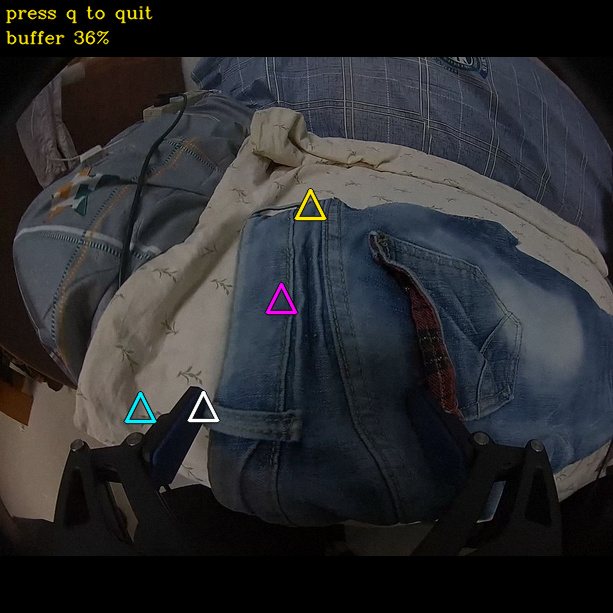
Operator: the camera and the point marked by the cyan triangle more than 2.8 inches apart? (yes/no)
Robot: yes
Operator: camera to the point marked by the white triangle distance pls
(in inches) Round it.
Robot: The range from the camera to the point marked by the white triangle is 4 inches.
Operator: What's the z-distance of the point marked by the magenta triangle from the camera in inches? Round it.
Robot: In camera coordinates, the point marked by the magenta triangle has a depth of 5 inches.
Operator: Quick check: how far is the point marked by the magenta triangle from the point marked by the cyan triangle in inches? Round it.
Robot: Straight-line distance, the point marked by the magenta triangle to the point marked by the cyan triangle: 5 inches.
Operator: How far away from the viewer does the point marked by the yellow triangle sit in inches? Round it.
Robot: From the viewpoint of this photo, the point marked by the yellow triangle is 6 inches away.
